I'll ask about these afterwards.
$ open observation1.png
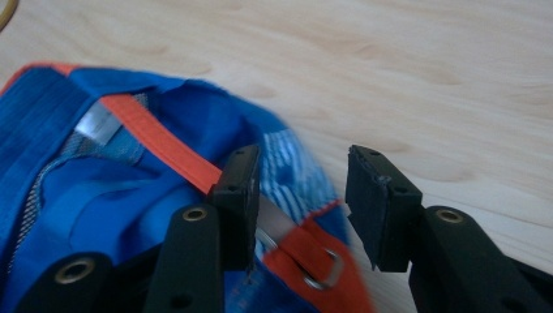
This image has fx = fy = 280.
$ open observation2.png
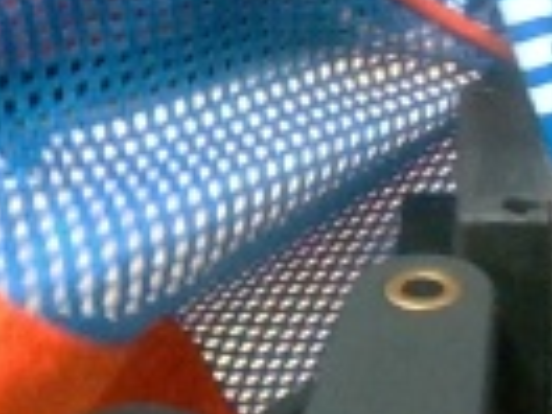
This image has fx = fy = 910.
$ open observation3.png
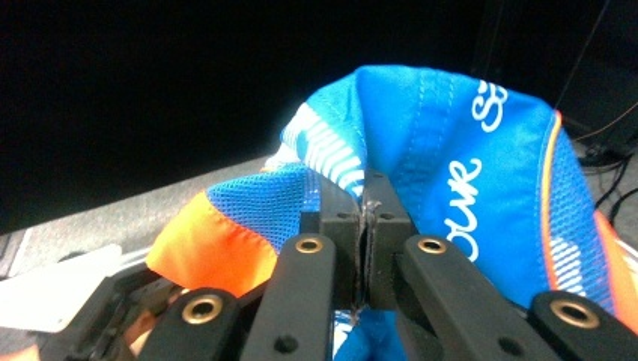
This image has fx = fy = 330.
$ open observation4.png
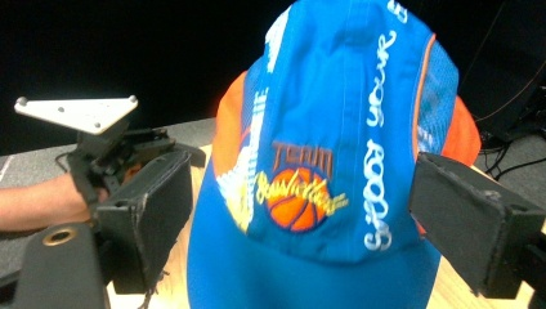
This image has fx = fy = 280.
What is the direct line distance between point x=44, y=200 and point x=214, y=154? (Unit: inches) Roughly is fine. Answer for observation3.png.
About 23 inches
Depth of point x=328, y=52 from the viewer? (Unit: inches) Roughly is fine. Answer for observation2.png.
About 4 inches
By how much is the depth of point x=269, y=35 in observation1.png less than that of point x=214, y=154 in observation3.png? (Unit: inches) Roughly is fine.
40 inches
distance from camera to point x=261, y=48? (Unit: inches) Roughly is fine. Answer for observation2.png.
About 4 inches
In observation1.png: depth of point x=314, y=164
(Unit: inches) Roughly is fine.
About 6 inches
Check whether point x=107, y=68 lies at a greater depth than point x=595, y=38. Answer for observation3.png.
No
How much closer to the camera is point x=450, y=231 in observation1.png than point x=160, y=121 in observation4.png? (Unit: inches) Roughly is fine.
47 inches
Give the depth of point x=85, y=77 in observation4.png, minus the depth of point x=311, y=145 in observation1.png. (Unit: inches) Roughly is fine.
34 inches
